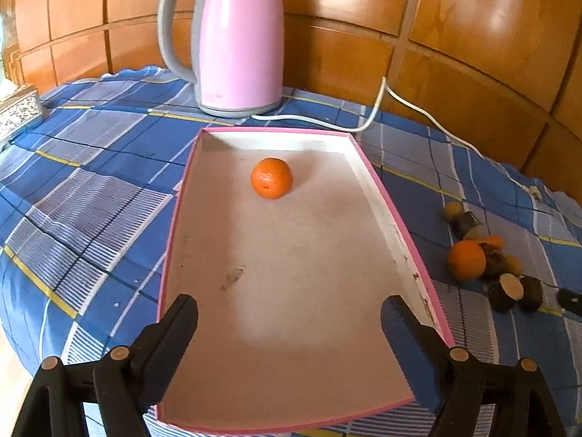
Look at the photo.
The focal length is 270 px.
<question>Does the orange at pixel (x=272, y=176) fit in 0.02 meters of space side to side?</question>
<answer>No.</answer>
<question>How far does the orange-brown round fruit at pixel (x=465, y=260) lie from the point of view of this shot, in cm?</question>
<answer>Approximately 20.7 centimeters.</answer>
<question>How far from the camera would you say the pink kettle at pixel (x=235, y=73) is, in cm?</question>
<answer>Approximately 33.2 centimeters.</answer>
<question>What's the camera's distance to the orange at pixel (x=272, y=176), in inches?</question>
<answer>Approximately 9.3 inches.</answer>
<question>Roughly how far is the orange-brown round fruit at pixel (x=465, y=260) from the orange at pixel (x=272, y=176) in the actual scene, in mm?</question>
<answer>Approximately 193 millimeters.</answer>
